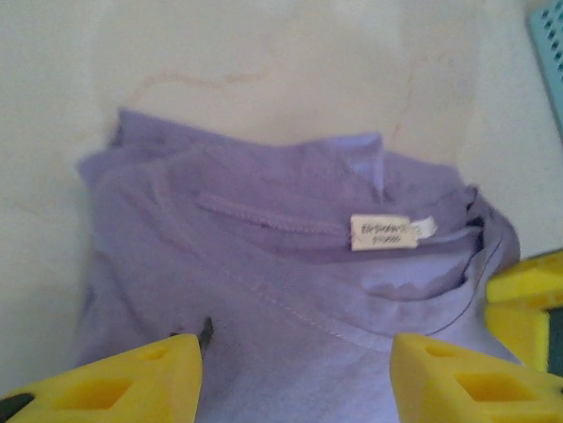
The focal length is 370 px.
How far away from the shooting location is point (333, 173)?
19.8cm

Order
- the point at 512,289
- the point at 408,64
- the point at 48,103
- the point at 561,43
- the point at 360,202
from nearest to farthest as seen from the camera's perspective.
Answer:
1. the point at 48,103
2. the point at 360,202
3. the point at 512,289
4. the point at 408,64
5. the point at 561,43

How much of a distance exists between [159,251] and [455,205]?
18.1 centimetres

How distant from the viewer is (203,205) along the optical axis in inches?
6.33

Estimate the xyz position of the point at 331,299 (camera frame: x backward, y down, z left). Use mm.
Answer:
(-167, 40, -23)

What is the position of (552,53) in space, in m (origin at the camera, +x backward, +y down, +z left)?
(-0.466, -0.203, -0.348)

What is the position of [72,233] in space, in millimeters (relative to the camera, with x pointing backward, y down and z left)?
(-160, 10, 90)

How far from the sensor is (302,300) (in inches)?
6.35

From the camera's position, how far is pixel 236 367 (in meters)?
0.14

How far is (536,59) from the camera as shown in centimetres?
48.0

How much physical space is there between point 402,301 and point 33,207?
0.17 meters

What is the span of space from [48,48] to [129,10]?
0.05 meters

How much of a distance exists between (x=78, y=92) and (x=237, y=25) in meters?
0.11

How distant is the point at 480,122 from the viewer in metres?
0.36

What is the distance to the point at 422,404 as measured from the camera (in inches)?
2.85

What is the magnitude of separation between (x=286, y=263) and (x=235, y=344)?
40 millimetres

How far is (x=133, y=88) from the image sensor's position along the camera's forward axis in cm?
18.8

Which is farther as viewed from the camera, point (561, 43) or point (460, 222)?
point (561, 43)

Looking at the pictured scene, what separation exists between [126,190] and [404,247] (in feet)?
0.45

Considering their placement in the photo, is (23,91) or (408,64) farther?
(408,64)

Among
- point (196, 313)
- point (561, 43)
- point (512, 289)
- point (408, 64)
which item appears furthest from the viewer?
point (561, 43)

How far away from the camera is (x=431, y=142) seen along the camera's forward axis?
0.31m
